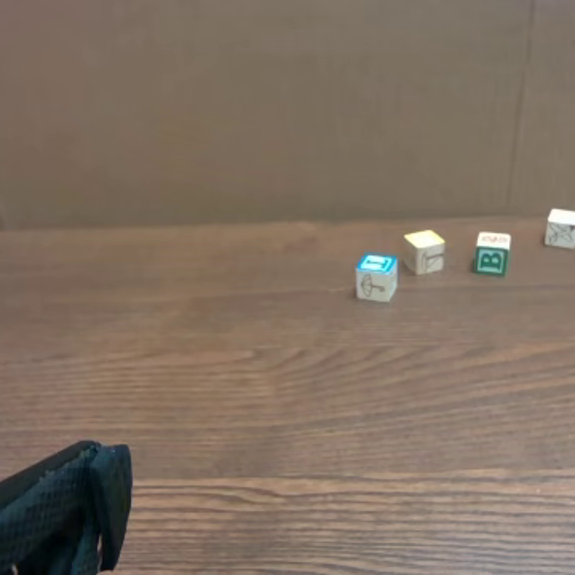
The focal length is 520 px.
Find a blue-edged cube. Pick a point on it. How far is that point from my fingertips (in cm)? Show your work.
Where the fingertips would meet: at (361, 472), depth ≈ 9.5 cm
Blue-edged cube: at (376, 265), depth ≈ 45.3 cm
Ahead = object depth − fingertip depth = 45.3 − 9.5 = 35.8 cm
Right of the fingertips ≈ 0.9 cm
Down from the fingertips ≈ -5.4 cm
Straight-line distance = √(ahead² + right² + down²) = √(35.8² + 0.9² + (-5.4)²) = 36.2 cm
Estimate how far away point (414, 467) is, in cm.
30.3
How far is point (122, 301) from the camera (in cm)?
47.9
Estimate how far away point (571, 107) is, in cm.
56.5
